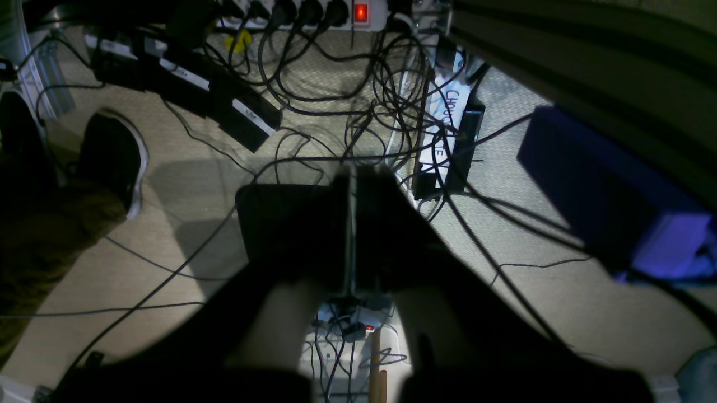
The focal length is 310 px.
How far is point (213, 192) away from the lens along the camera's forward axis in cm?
78.9

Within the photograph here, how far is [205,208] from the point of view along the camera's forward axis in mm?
817

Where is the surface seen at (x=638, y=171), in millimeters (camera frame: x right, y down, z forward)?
(120, -15, 132)

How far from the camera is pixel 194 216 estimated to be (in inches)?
32.92

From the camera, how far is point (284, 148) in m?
0.696

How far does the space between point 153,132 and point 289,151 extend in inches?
12.75

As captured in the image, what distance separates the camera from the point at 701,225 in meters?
0.115

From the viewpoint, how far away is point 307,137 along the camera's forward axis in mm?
678

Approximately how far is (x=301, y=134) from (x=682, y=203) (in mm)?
637

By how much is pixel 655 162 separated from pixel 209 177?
0.821 metres

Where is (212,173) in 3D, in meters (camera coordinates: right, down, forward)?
(-0.381, -0.079, 0.759)

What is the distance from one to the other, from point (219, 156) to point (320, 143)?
0.834ft

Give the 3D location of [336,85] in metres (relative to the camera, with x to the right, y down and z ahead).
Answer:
(-0.056, -0.241, 0.612)

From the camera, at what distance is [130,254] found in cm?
93.0

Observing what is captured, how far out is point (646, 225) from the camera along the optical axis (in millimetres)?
121

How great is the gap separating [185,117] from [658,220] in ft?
2.601

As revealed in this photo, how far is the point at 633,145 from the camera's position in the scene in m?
0.141

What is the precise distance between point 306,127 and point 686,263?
63.4 cm
